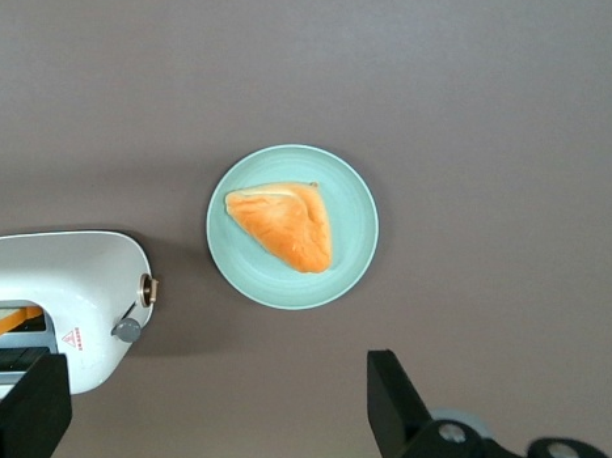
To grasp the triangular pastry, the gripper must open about 0.093 m.
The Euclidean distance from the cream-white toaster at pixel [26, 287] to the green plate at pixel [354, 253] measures 0.358 m.
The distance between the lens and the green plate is 0.601 m.
